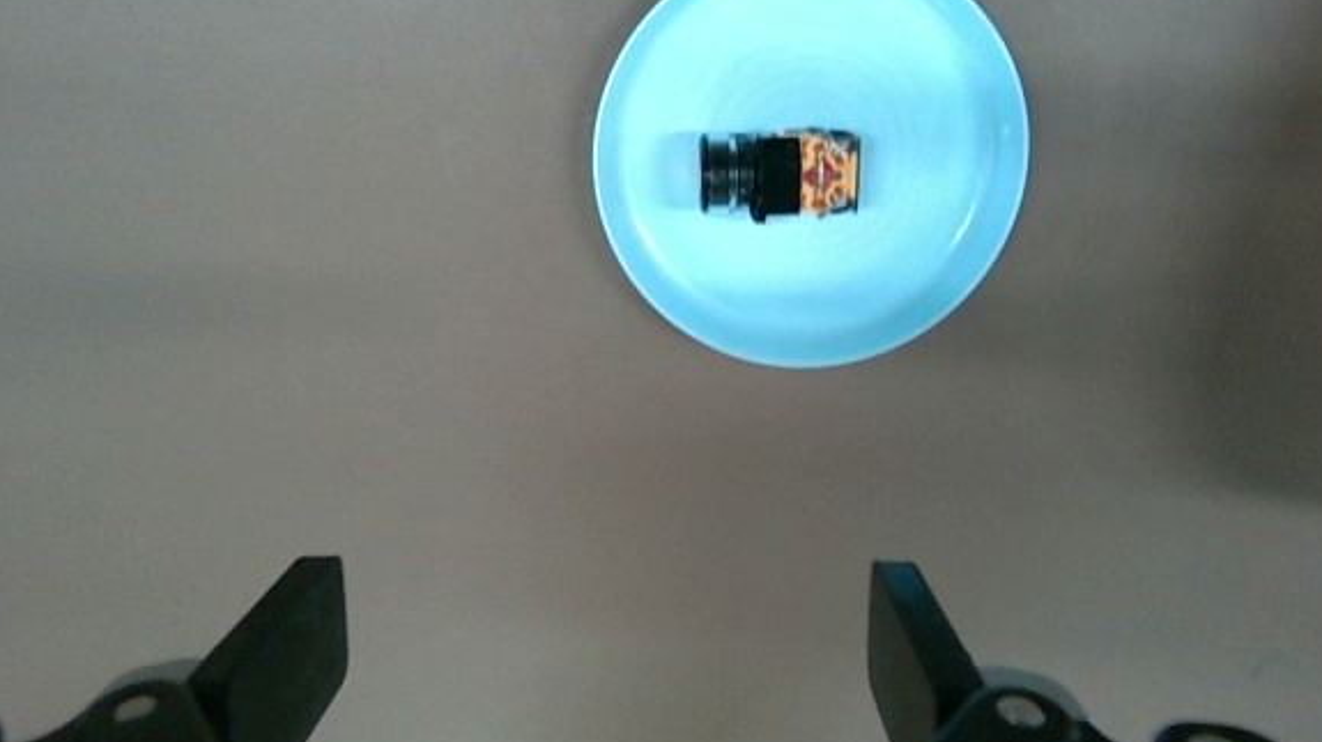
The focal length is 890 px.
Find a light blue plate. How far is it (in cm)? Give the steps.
Position in the image: (847, 33)
Edge pixels: (594, 151), (1026, 151)
Apparent size = 1026 - 594 = 432 px
Real size: about 18.5 cm
Distance = focal length * real size / apparent size = 890 * 18.5 / 432 = 38.1 cm
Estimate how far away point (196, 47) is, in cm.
39.4
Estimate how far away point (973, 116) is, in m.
0.384
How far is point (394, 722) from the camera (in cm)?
49.0
